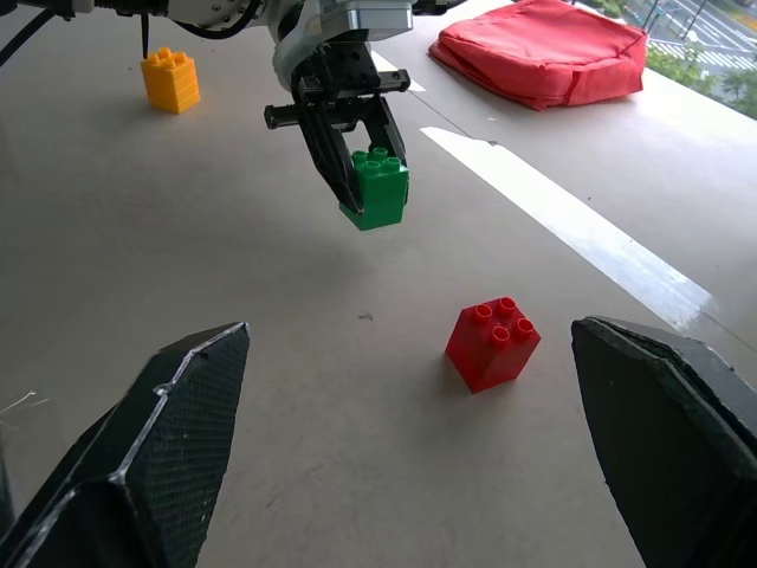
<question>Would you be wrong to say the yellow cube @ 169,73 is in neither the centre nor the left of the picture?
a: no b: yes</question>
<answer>b</answer>
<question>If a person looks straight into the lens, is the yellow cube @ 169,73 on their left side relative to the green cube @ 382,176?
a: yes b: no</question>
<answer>b</answer>
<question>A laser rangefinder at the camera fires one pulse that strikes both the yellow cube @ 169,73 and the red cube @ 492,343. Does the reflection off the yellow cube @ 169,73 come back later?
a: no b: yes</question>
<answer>b</answer>
